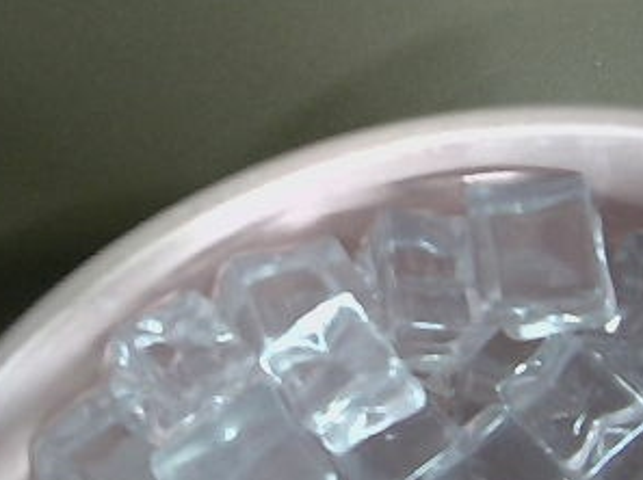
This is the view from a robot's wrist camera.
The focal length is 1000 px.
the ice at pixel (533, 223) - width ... 0.9 inches
